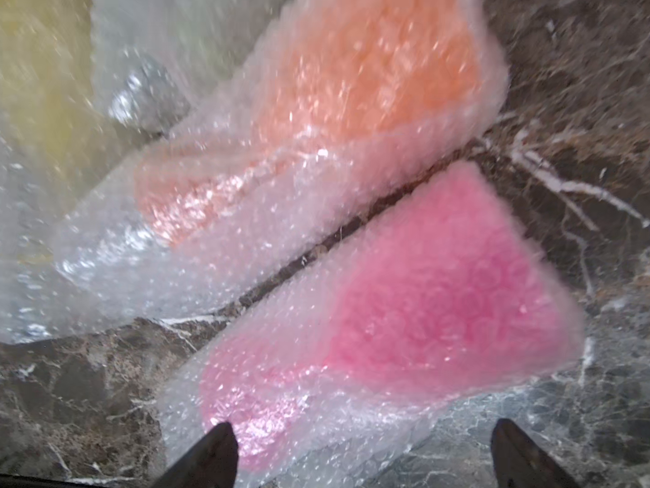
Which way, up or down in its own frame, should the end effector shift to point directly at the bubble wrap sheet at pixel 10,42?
up
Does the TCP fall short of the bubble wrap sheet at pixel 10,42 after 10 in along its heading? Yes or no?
no
